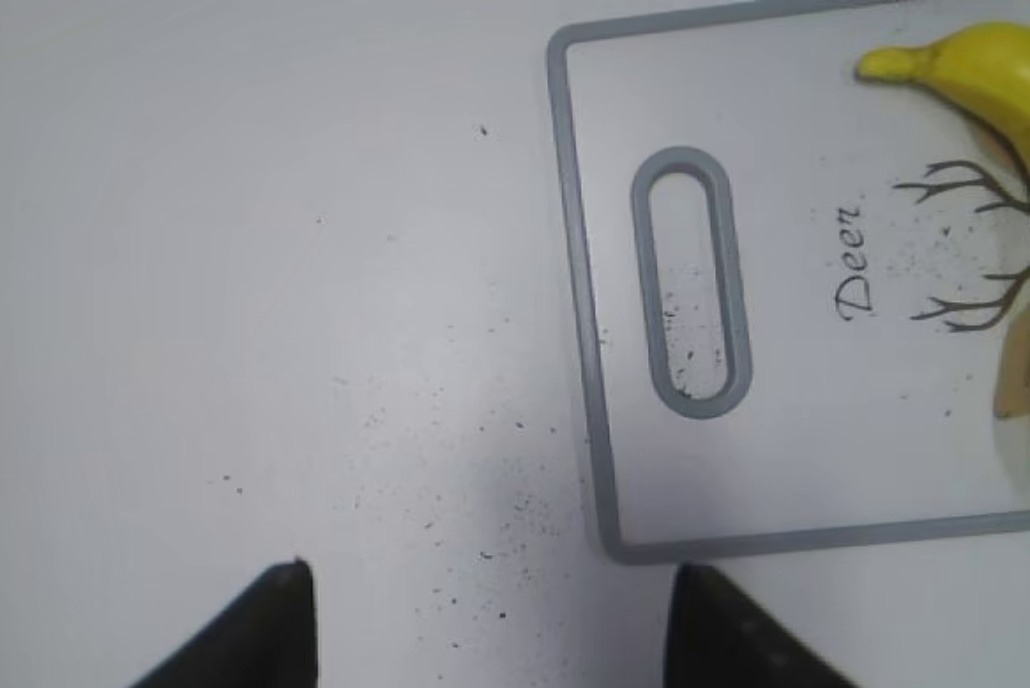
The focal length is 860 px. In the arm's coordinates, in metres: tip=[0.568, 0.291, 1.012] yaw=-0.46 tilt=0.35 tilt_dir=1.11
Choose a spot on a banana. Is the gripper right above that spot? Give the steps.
Banana: at (984, 66)
Going straight down, the gripper lands at: (483, 471)
Gap right in the image ≈ 0.182 m
Gap up in the image ≈ 0.157 m
Image right, in the arm's axes = (cos(yaw), sin(yaw)) = (cos(-0.46), sin(-0.46)) = (0.896, -0.444)
Image up, in the arm's axes = (-sin(yaw), cos(yaw)) = (0.444, 0.896)
Move = gap right × image right + gap up × image up = 0.182 × (0.896, -0.444) + 0.157 × (0.444, 0.896) = (0.233, 0.060) m
Target = tip + move = (0.568, 0.291) + (0.233, 0.060) = (0.801, 0.351) m
Length of the move = √(0.233² + 0.060²) = 0.241 m
Lined up (within 0.02 m)? 0.241 ≥ 0.02, so no
